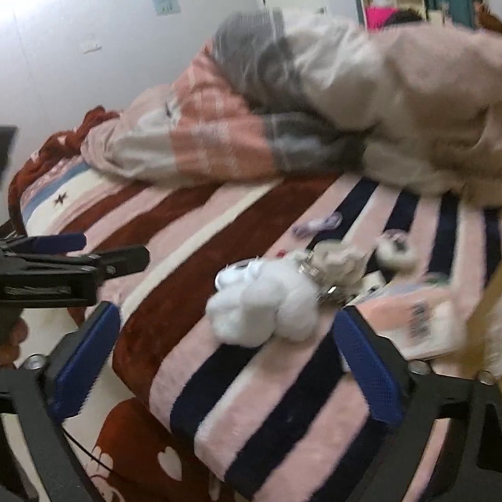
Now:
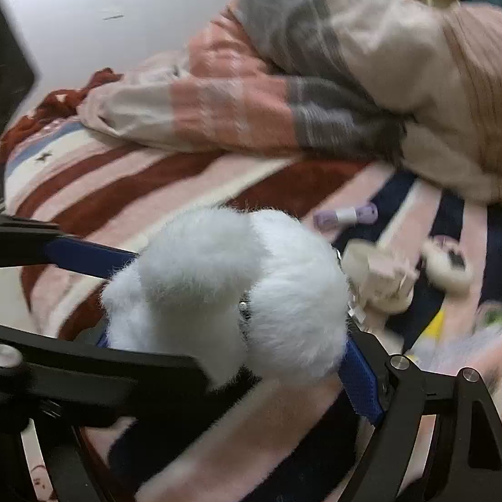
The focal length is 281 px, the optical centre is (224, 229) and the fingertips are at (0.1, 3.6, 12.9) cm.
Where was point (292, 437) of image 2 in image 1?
[292, 373]
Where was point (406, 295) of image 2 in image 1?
[359, 273]
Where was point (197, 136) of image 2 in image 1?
[196, 174]
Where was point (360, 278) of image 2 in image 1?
[324, 269]
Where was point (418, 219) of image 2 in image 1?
[374, 219]
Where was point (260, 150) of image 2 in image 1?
[247, 179]
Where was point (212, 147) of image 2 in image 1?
[209, 181]
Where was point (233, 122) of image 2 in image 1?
[224, 160]
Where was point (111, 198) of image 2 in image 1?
[137, 232]
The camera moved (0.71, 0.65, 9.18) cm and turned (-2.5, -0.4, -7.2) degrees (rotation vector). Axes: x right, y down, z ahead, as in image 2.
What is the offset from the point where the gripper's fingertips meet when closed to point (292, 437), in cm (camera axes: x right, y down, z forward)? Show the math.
Match in image 1: (292, 373)
Lens distortion: too large to triangulate
Depth by eye ≈ 10.8 cm
Right of the camera ≈ 3.4 cm
Down from the camera ≈ 10.4 cm
Offset = (right, down, depth) - fingertips = (3.4, 10.4, 10.8) - (0.1, 3.6, 12.9) = (3.3, 6.8, -2.1) cm
Is that point where the fingertips would close? no
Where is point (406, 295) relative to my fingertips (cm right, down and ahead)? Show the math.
Match in image 1: (359, 273)
Lens distortion: too large to triangulate
Depth by eye ≈ 14.2 cm
Right of the camera ≈ 11.2 cm
Down from the camera ≈ 4.1 cm
Offset = (right, down, depth) - fingertips = (11.2, 4.1, 14.2) - (0.1, 3.6, 12.9) = (11.1, 0.5, 1.3) cm
Is that point where the fingertips would close? no
